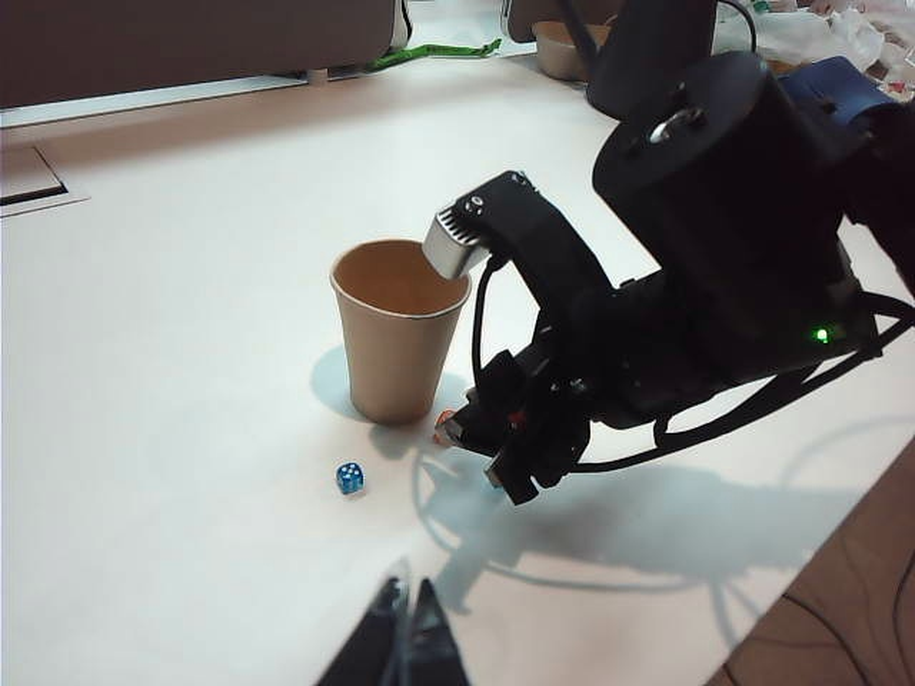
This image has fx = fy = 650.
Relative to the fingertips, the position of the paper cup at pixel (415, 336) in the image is higher.
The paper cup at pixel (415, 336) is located 246 mm from the end effector's fingertips.
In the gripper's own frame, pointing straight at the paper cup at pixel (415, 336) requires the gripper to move down.
